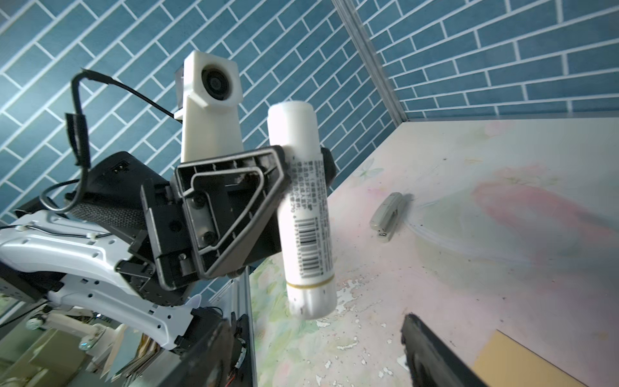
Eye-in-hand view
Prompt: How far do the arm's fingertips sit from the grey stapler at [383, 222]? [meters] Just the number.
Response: 0.366

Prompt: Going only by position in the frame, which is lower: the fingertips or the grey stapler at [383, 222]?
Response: the fingertips

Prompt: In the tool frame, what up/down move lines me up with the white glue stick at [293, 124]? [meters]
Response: 0.073 up

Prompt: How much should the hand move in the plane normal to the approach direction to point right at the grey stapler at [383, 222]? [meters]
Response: 0.142 right / 0.140 down

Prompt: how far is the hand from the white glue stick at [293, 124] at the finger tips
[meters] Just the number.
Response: 0.083

